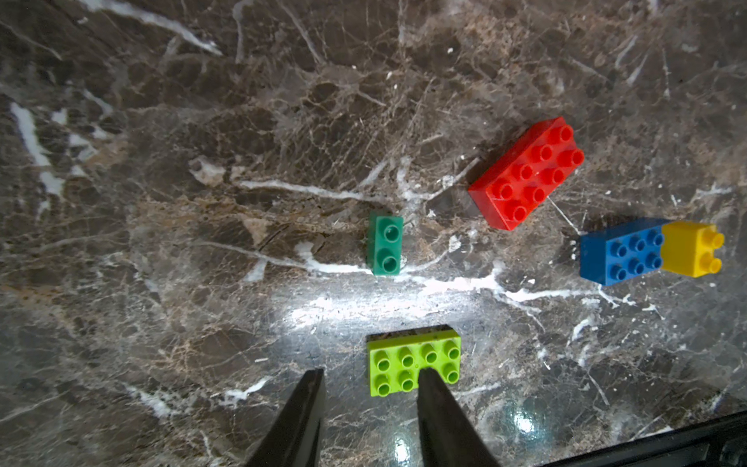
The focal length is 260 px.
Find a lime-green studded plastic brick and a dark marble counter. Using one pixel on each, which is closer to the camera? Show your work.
Lime-green studded plastic brick: pixel (399, 359), depth ≈ 17.0 cm
Dark marble counter: pixel (161, 121), depth ≈ 13.0 cm
Depths: 13.0 < 17.0
Answer: dark marble counter
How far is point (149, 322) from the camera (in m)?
0.14
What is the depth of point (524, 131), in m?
0.17
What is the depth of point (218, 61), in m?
0.13
